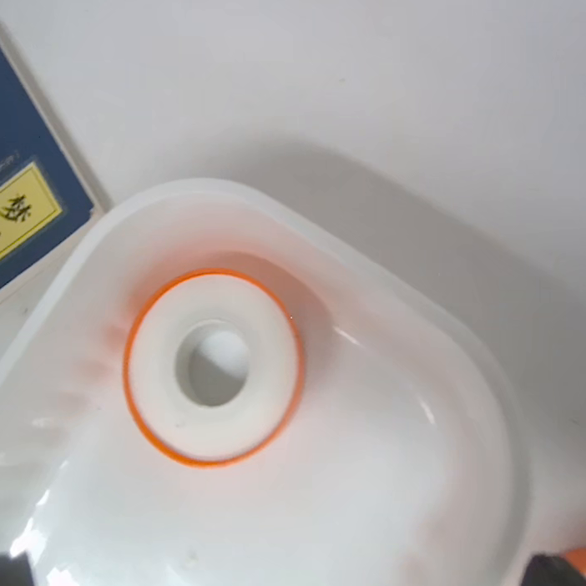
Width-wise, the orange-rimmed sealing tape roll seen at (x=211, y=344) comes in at 7 cm.
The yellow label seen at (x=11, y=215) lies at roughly 27 cm from the camera.
